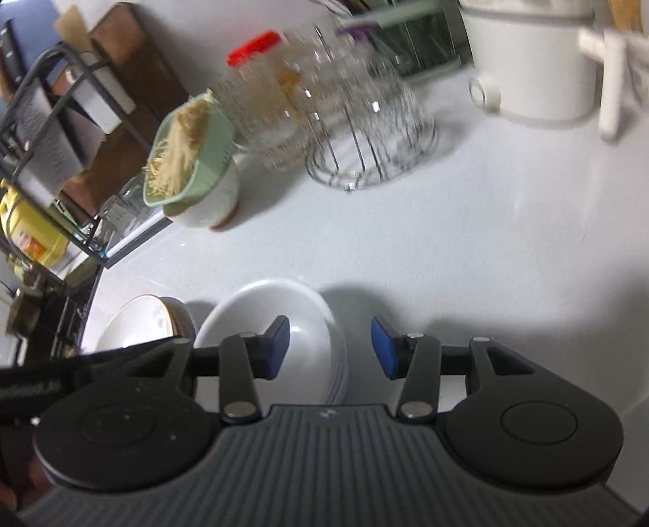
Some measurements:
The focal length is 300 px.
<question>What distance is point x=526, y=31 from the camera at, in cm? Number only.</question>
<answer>17.8</answer>
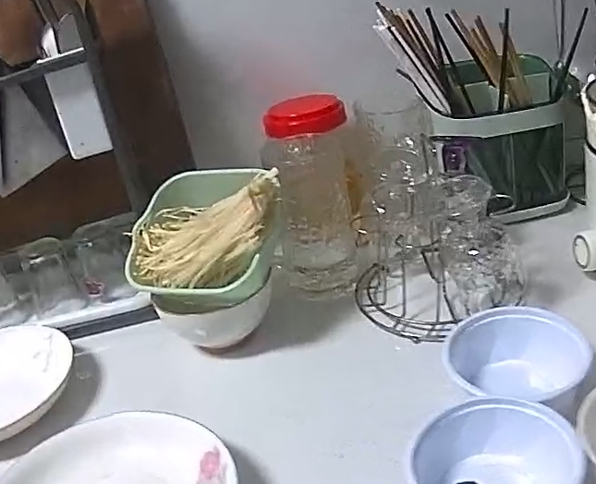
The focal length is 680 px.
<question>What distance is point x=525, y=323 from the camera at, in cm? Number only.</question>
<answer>55.0</answer>
